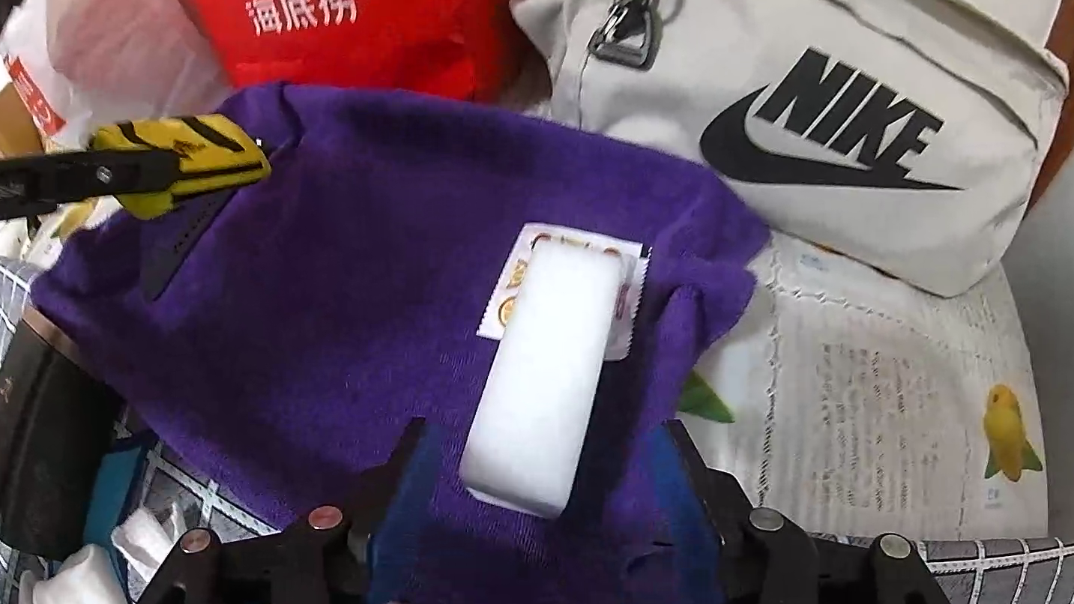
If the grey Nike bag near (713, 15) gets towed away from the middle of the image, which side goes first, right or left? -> right
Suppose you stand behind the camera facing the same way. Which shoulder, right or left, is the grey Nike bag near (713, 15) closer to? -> right
